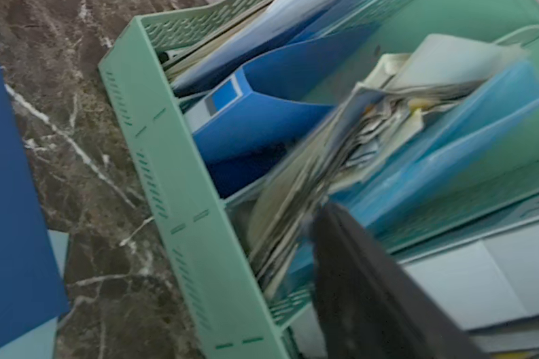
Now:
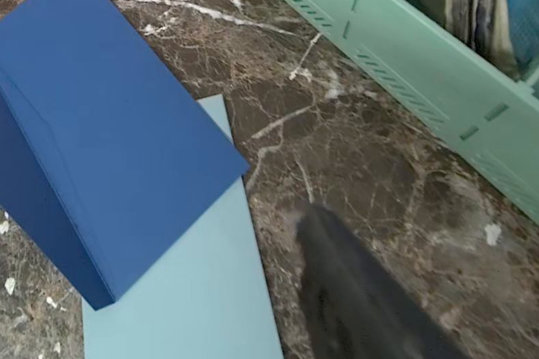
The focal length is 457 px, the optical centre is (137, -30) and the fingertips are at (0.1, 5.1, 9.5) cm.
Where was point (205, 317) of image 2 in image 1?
out of view
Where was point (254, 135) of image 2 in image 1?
[78, 282]
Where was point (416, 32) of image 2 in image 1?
[230, 259]
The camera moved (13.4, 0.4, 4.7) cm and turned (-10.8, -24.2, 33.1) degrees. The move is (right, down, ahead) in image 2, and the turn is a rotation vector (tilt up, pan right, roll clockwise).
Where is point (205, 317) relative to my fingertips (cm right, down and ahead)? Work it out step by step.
In image 1: out of view, so can't triangulate
Depth ~ 26.0 cm
Right of the camera ~ 3.9 cm
Down from the camera ~ 18.4 cm
From the fingertips = (right, down, depth) - fingertips = (3.9, 18.4, 26.0) - (0.1, 5.1, 9.5) = (3.8, 13.3, 16.5) cm
Between the fingers? no
